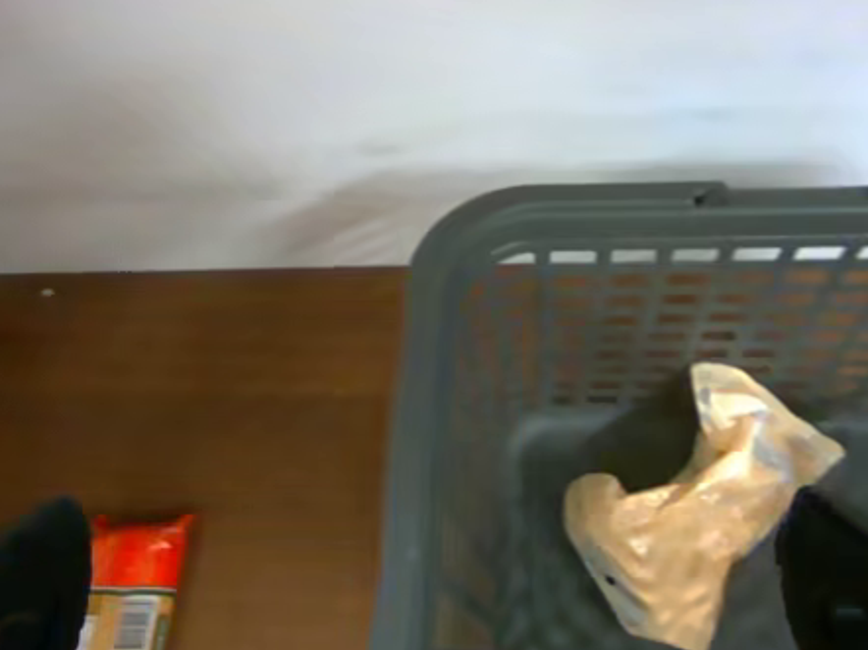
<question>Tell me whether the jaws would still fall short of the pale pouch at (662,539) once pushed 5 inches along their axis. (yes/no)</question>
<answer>yes</answer>
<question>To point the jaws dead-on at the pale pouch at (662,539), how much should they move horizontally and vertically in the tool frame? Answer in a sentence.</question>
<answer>It's 5.6 inches to the right and 10.7 inches down.</answer>
